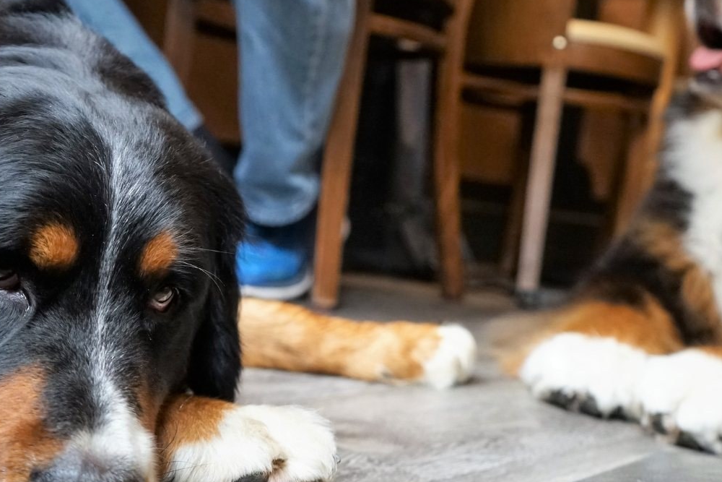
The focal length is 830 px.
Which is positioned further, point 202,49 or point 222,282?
point 202,49

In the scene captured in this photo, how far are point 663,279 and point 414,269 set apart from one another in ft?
6.91

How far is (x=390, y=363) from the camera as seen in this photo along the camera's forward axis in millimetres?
1706

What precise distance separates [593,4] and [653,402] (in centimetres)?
402

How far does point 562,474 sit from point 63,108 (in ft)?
2.83

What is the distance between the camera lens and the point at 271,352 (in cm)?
173

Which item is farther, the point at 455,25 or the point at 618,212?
the point at 618,212

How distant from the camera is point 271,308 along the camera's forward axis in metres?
1.76

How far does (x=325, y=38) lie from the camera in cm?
222

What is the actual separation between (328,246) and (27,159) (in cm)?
158

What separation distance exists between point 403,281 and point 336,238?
43.4 inches

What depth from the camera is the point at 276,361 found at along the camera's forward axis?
1.73 metres

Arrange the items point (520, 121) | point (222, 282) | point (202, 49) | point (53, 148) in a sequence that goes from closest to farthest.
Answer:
1. point (53, 148)
2. point (222, 282)
3. point (202, 49)
4. point (520, 121)

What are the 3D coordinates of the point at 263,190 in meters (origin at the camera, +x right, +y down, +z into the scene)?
(-0.27, -0.14, 2.37)

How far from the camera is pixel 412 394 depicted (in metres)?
1.64

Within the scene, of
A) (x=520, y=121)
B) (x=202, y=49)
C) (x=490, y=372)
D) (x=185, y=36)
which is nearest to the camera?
(x=490, y=372)

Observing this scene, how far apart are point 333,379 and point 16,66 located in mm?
868

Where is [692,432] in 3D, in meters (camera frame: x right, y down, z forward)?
(0.58, 0.33, 1.43)

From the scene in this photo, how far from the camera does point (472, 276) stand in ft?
13.4

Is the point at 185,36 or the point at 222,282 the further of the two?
the point at 185,36

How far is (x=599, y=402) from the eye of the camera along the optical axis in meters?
1.62

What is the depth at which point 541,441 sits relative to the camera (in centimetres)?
143

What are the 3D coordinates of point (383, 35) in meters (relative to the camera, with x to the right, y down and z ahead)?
(0.07, -0.67, 2.70)
